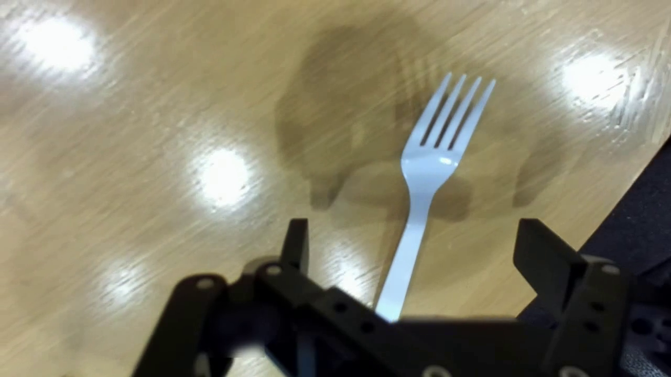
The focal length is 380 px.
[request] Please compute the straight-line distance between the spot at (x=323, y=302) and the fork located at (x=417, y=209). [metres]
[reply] ~0.095 meters
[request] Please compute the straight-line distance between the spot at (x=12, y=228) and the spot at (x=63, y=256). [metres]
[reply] ~0.024 meters
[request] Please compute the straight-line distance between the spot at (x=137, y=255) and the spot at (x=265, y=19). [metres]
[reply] ~0.124 meters
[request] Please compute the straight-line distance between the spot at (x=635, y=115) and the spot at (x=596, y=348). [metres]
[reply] ~0.131 meters
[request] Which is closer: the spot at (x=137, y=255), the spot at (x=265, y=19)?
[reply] The spot at (x=265, y=19)
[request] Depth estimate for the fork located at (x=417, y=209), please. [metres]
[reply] ~0.177 meters
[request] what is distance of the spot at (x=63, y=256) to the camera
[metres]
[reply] ~0.182 meters
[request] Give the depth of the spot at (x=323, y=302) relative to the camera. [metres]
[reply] ~0.093 meters
